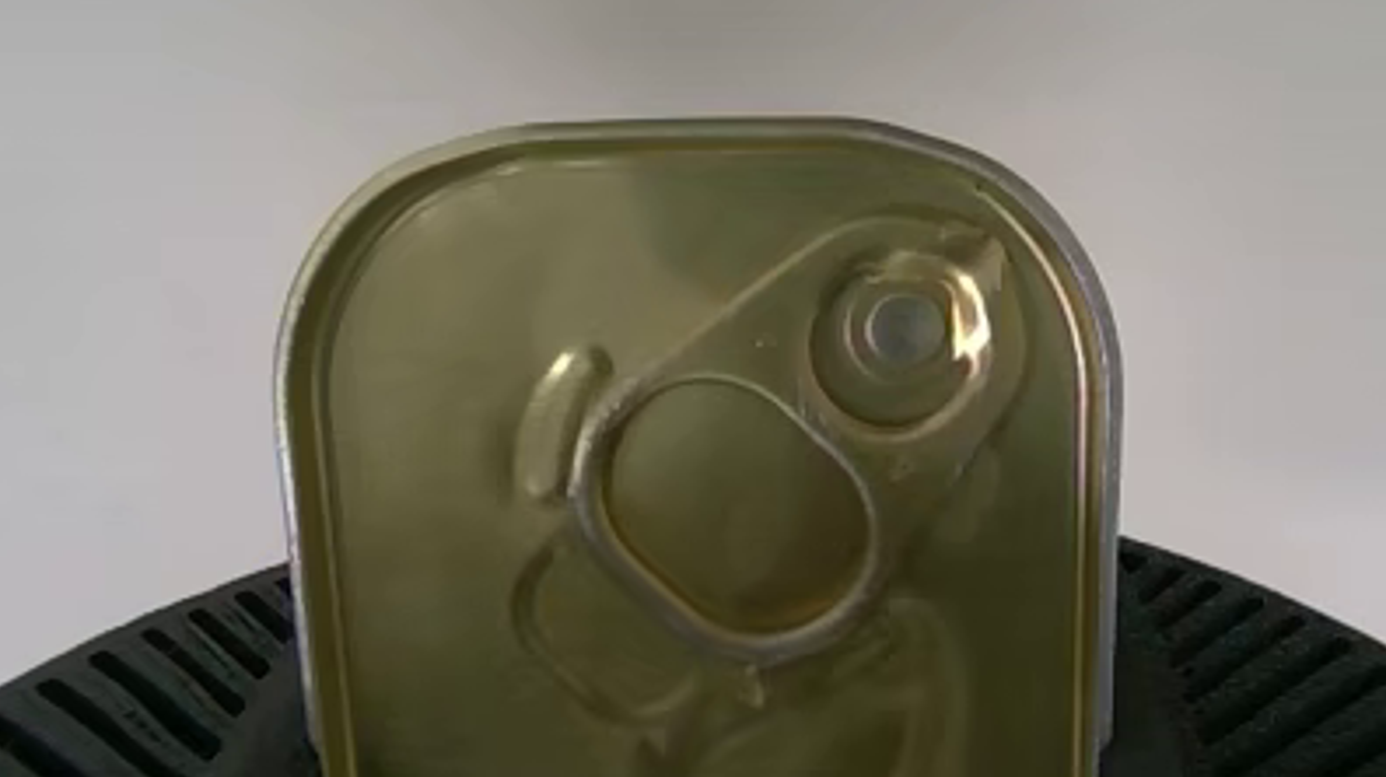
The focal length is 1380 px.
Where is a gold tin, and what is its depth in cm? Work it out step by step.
Pixel: (698, 435)
Edges: (316, 724), (1100, 724)
Span in pixels = 1100 − 316 = 784 px
Actual span ≈ 5.1 cm
Depth = focal length × actual span ÷ span in pixels = 1380 × 5.1 ÷ 784 = 9.0 cm
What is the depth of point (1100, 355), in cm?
8.8
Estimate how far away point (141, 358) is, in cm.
26.1
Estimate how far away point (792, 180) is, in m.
0.086
